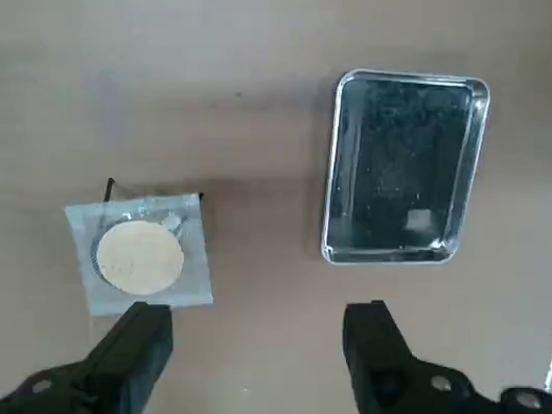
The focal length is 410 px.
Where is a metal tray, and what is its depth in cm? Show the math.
Location: (407, 132)
Opposite edges: (395, 263), (414, 74)
Size in pixels = √((414 − 395)² + (263 − 74)²) = 190 px
Real size ≈ 26.1 cm
Distance = focal length × real size ÷ size in pixels = 410 × 26.1 ÷ 190 = 56.3 cm
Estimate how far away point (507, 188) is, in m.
0.586
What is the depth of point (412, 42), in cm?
50.2
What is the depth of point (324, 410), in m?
0.667
